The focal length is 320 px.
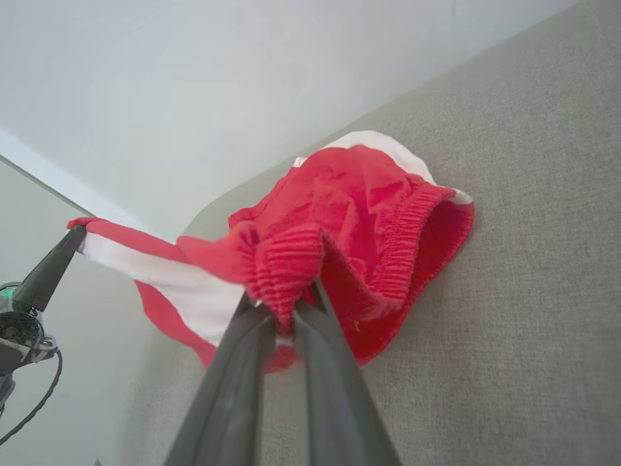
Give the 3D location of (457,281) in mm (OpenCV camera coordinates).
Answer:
(75, 25, 166)

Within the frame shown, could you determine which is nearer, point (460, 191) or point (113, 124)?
point (460, 191)

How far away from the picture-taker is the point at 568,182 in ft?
0.504

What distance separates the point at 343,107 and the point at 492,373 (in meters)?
0.535

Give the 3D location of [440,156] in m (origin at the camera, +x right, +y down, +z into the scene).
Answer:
(0.087, -0.051, 0.217)

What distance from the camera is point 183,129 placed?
73.7 centimetres

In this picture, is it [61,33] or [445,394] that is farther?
[61,33]

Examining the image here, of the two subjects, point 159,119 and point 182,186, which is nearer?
point 159,119

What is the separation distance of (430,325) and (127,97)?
31.59 inches

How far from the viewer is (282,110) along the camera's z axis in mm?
628

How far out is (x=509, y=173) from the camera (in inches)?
6.94

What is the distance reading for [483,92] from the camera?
0.740 feet

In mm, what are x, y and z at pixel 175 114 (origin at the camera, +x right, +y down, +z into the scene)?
(-306, -268, 706)

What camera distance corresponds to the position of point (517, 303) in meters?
0.143

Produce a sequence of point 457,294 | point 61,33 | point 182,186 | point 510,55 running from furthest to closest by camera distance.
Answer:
point 182,186
point 61,33
point 510,55
point 457,294

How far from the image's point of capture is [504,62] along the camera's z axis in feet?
0.755

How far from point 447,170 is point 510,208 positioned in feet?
0.164

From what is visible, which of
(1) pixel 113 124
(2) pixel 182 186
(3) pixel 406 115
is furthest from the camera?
(2) pixel 182 186

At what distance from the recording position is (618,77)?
0.164m

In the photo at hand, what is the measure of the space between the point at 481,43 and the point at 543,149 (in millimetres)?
368

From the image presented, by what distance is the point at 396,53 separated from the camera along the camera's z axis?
1.599ft

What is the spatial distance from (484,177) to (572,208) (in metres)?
0.048

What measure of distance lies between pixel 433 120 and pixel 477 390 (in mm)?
187
